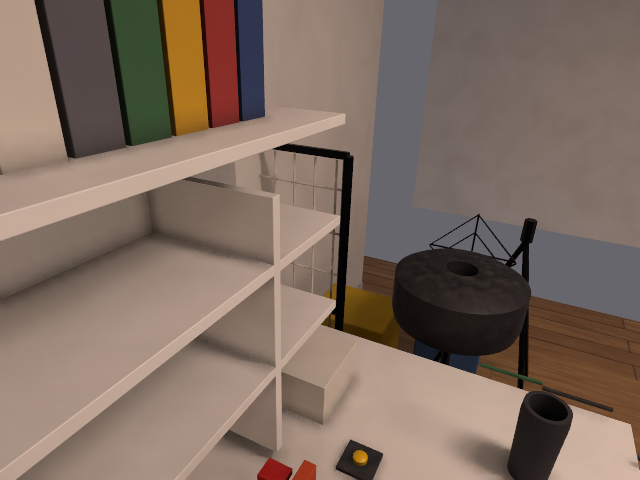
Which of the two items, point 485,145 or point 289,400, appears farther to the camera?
point 485,145

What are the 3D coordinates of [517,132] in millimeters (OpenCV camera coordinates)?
(1959, -1066, 4313)

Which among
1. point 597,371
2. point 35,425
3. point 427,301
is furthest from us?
point 597,371

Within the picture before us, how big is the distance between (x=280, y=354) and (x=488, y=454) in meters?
0.610

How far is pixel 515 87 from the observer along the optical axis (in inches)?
164.65

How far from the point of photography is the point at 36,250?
74.3 centimetres

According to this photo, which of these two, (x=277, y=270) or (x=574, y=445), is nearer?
(x=277, y=270)

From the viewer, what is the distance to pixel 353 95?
7.819 feet

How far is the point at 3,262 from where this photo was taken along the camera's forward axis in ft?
2.292

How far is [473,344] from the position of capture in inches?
58.98

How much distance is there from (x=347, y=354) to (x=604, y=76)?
398.1 cm

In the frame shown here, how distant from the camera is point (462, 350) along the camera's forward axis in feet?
4.978

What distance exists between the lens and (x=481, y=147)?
451.5 cm

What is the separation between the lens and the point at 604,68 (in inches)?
150.50

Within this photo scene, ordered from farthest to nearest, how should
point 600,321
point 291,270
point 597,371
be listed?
point 600,321
point 597,371
point 291,270

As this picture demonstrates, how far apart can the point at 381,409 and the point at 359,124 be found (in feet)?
5.768

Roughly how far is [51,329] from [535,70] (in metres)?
4.520

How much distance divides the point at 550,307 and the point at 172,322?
317.3cm

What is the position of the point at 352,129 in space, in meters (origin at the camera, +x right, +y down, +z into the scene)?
(0.185, -0.628, 2.472)

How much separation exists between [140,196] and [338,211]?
1697mm

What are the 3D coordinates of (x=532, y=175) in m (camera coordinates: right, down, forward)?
(2.146, -0.651, 4.391)

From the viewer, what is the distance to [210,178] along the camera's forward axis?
1.109 metres

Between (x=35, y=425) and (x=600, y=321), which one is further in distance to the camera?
(x=600, y=321)
